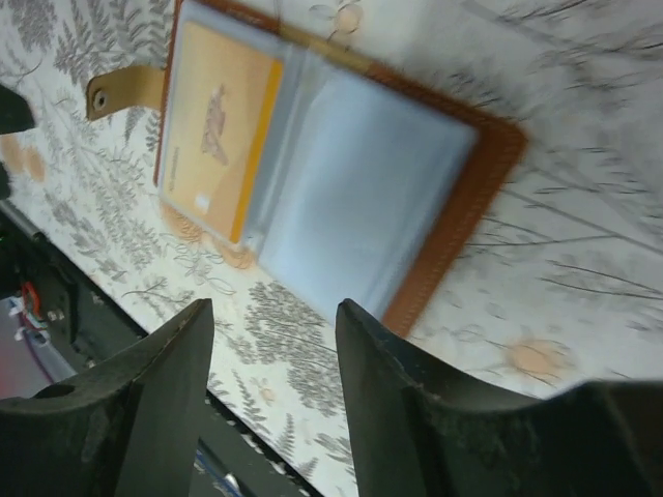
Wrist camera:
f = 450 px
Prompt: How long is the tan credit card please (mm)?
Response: 85 millimeters.

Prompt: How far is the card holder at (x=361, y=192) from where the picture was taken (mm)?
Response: 164 millimeters.

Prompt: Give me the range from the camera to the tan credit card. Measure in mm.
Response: 184 millimeters.

